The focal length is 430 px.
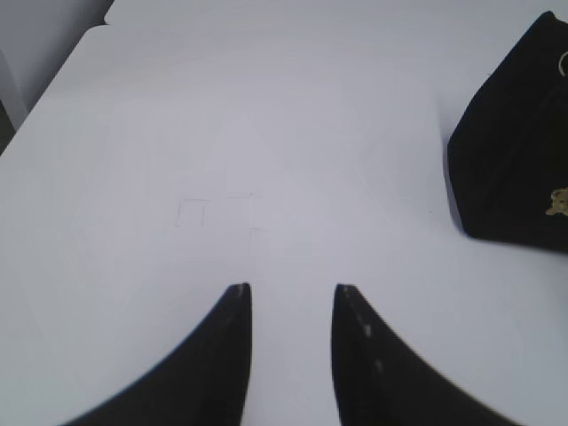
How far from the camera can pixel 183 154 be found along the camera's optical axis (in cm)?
51.5

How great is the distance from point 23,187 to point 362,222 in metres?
0.365

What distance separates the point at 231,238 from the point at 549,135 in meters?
0.295

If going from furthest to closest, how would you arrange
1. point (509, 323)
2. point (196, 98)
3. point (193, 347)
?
point (196, 98), point (509, 323), point (193, 347)

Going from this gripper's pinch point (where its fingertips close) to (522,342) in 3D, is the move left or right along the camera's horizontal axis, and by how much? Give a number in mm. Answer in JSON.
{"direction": "right", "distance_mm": 199}

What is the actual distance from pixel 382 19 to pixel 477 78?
209 mm

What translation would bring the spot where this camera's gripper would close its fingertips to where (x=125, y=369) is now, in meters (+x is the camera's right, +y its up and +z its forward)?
(-0.130, -0.102, 0.229)

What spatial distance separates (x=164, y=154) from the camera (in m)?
0.513

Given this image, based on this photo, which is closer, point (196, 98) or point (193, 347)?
point (193, 347)

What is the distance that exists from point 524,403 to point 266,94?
1.482 ft

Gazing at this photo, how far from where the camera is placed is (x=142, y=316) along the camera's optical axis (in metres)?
0.380

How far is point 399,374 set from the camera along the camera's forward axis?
0.076 m

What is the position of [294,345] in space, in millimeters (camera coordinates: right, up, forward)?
(7, -122, 366)

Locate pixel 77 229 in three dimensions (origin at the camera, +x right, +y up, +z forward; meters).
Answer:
(-0.209, -0.029, 0.439)

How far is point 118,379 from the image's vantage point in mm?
344

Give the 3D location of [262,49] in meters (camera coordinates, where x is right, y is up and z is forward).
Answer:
(-0.037, 0.234, 0.677)

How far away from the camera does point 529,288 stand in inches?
16.17

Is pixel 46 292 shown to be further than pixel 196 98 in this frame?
No

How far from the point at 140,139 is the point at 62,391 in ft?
0.960

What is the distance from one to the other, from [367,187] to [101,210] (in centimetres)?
28.7

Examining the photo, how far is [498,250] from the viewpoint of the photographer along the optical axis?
17.26 inches

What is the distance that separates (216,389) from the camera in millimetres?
72

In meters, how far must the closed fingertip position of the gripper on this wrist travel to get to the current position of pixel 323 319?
0.274

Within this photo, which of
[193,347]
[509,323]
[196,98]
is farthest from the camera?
[196,98]

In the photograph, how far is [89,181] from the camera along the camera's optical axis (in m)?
0.481

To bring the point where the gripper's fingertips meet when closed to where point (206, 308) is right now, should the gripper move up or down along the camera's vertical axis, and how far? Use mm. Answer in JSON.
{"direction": "down", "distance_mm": 63}
